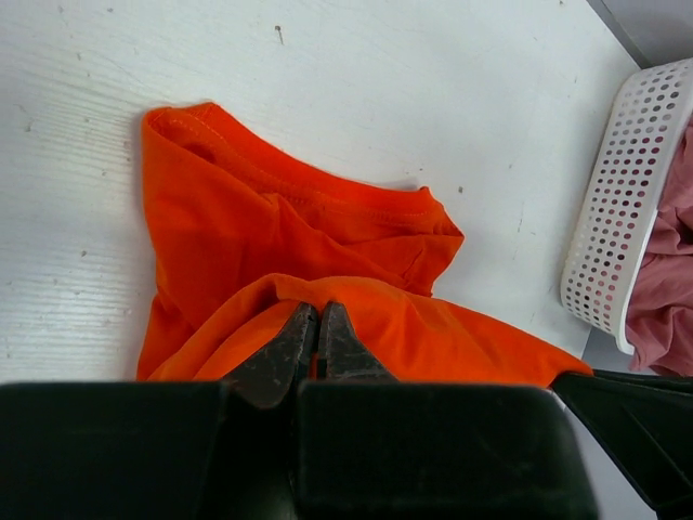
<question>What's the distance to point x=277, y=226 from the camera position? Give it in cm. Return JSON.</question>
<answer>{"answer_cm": 26.1}</answer>
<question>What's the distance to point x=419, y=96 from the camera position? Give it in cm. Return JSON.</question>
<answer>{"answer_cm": 32.3}</answer>
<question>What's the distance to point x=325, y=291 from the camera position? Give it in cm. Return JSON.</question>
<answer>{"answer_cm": 15.6}</answer>
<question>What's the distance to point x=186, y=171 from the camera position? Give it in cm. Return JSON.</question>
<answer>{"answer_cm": 22.0}</answer>
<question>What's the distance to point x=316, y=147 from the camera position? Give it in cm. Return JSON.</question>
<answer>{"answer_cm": 28.3}</answer>
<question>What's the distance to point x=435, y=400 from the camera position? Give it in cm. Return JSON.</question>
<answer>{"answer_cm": 3.4}</answer>
